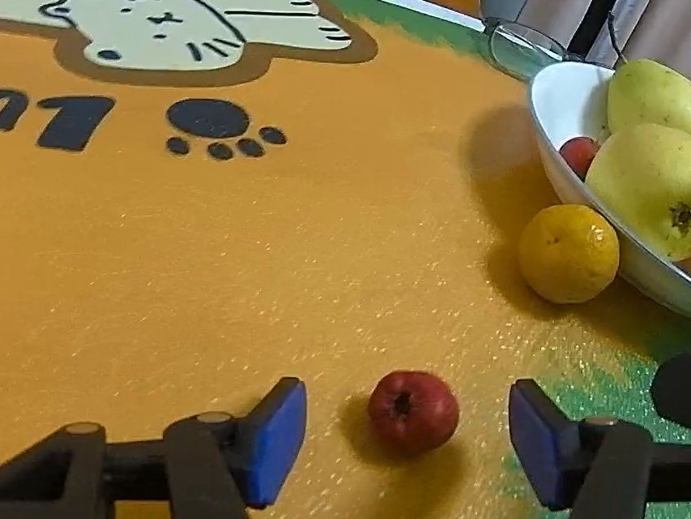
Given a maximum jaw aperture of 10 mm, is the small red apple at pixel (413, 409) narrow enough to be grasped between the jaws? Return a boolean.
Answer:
False
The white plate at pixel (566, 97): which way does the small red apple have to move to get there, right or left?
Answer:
Right
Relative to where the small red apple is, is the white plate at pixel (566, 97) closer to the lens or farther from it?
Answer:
Farther
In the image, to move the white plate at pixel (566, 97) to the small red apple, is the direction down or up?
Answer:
Down
